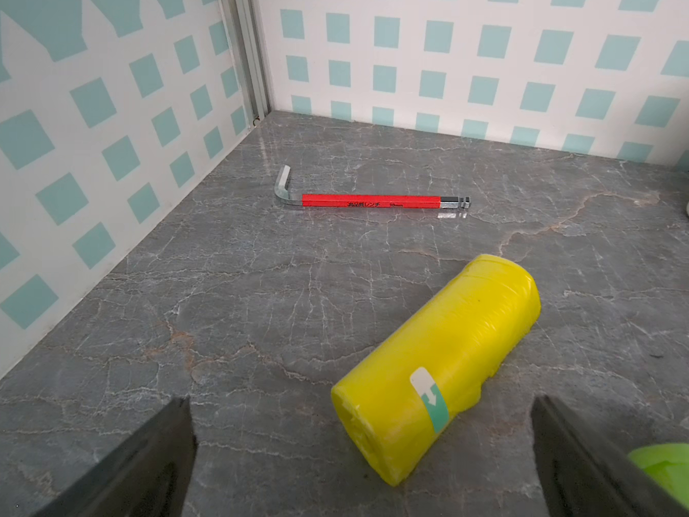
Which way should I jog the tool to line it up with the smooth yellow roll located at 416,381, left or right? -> Right.
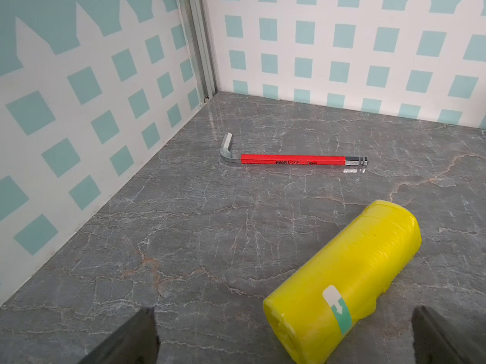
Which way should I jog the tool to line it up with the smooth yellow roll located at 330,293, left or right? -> Right.
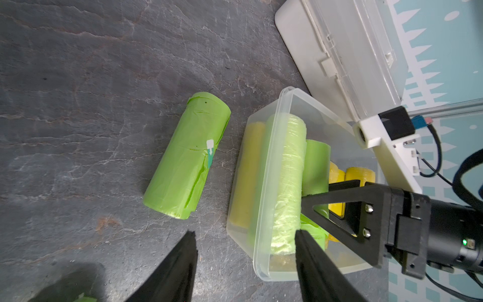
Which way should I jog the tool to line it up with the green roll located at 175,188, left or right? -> Left.
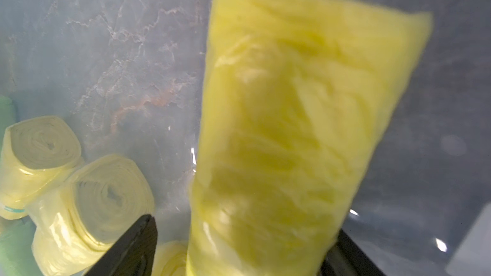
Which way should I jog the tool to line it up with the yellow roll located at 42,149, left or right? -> Left.
